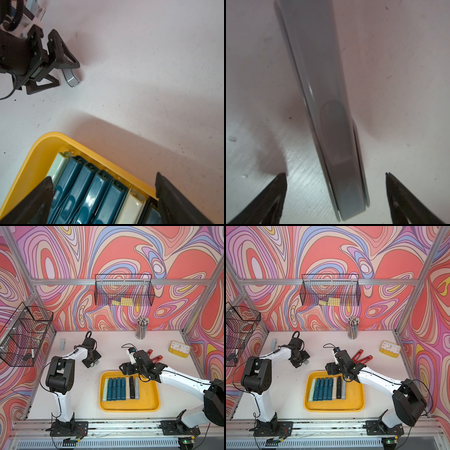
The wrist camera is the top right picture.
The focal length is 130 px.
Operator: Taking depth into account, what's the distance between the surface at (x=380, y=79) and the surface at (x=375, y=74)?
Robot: 5 mm
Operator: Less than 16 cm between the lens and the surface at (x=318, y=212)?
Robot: yes
